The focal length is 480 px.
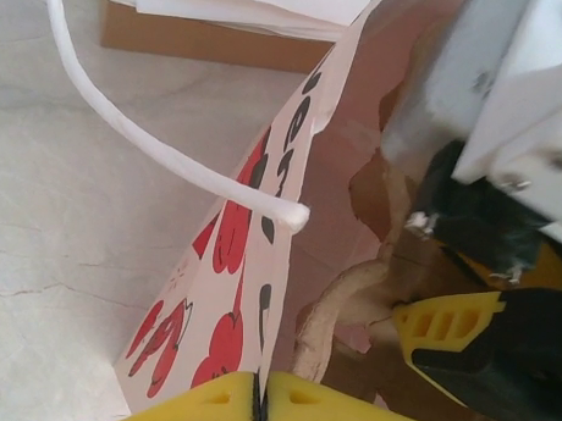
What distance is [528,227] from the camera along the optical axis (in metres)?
0.088

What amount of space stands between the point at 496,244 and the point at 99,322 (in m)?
0.270

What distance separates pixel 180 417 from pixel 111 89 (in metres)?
0.300

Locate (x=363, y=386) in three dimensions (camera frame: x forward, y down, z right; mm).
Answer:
(203, 74, 35)

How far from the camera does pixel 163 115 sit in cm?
34.0

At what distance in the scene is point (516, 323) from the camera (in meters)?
0.126

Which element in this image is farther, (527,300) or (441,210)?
(527,300)

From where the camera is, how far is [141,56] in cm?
34.0

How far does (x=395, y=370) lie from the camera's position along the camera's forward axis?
0.664 ft

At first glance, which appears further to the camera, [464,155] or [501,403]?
[501,403]

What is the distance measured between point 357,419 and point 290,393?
0.013m

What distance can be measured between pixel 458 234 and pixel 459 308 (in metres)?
0.067

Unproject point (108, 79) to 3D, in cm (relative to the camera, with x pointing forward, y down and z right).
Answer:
(32.7, -9.1, -12.0)

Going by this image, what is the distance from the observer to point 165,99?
1.125 ft

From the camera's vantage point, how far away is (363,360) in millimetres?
204

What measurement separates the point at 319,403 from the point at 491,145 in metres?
0.051

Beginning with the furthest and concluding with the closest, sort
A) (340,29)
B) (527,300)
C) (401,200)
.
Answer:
(340,29)
(401,200)
(527,300)

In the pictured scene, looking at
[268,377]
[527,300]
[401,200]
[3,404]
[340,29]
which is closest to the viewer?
[268,377]

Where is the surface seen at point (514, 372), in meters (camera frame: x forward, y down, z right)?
(0.128, 0.043, 0.061)

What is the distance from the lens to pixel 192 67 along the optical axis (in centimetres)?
35.5

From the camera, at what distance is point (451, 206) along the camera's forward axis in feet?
0.295

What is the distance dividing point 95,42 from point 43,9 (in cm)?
3.9

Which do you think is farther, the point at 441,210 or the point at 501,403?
the point at 501,403
